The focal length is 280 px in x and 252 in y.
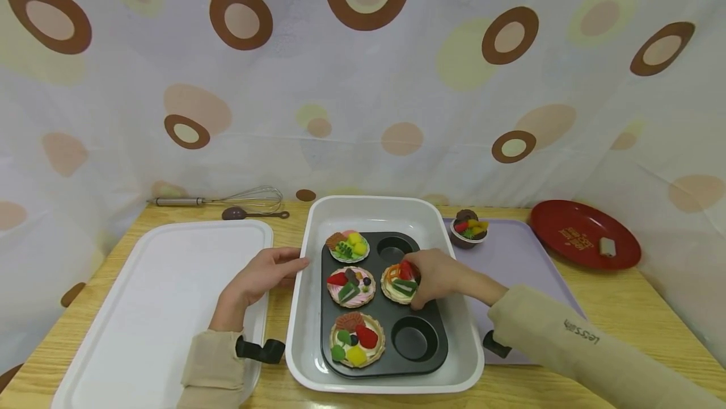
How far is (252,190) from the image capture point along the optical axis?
0.596 m

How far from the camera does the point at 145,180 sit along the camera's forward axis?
1.819 ft

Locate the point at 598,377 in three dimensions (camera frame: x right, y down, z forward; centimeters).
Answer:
(22.1, 17.5, 25.7)

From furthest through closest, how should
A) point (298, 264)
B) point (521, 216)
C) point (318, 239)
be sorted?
point (521, 216) → point (318, 239) → point (298, 264)

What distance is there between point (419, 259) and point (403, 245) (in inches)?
4.29

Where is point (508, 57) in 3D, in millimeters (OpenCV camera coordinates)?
(218, -236, 403)

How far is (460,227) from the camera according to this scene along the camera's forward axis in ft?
1.728

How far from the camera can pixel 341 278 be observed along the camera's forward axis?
0.427 metres

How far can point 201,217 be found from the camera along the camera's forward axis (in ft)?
1.973

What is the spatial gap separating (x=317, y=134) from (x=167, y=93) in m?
0.234

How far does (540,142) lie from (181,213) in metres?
0.725

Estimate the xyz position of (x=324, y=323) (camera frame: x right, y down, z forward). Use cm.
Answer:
(-4.6, 19.0, 40.9)

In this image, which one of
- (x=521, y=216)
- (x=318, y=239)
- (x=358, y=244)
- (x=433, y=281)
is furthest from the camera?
(x=521, y=216)

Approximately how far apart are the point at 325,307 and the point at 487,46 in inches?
18.77

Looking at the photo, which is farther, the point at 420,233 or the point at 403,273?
the point at 420,233

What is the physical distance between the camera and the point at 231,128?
0.482m

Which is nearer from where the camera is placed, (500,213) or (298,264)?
(298,264)

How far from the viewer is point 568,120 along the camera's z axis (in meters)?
0.474

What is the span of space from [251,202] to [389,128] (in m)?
0.330

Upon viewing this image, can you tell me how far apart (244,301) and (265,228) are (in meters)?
0.209

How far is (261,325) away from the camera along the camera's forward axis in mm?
426

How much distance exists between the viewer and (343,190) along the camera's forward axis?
1.989ft

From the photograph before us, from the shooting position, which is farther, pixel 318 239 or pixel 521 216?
pixel 521 216
